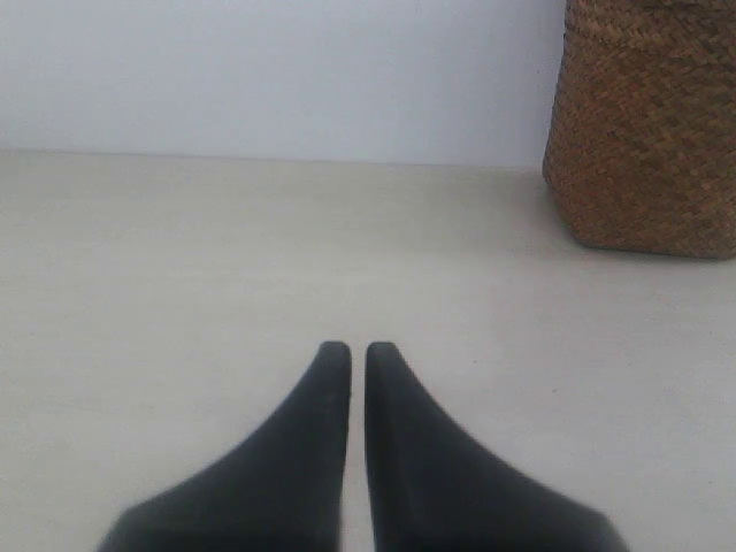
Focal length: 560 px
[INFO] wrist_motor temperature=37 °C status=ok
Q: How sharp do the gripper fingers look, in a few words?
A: Soft and blurry
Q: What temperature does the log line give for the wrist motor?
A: The log gives a wrist motor temperature of 37 °C.
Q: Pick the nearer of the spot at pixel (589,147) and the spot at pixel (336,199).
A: the spot at pixel (589,147)
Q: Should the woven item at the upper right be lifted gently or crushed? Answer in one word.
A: Gently
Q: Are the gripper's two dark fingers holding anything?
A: No, the gripper's fingers are empty.
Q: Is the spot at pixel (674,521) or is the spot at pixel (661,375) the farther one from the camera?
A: the spot at pixel (661,375)
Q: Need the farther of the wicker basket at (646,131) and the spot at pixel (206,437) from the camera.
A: the wicker basket at (646,131)
